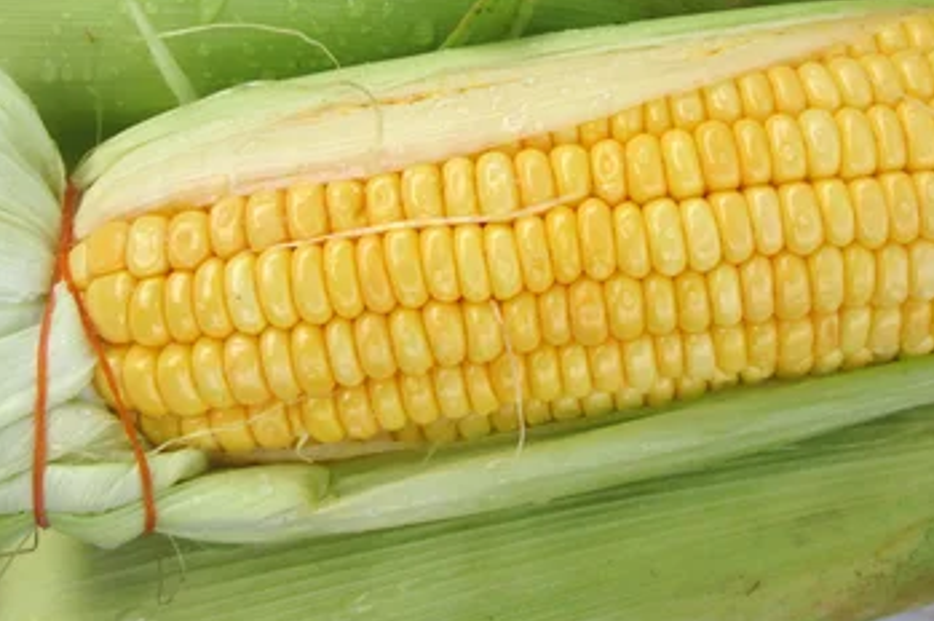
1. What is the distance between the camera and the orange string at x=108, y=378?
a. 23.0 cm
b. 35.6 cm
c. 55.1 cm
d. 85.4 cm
a
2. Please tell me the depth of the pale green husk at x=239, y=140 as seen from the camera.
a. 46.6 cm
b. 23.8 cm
b
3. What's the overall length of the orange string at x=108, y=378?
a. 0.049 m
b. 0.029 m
a
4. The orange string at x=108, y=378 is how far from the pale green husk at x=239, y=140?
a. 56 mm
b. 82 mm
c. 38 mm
c
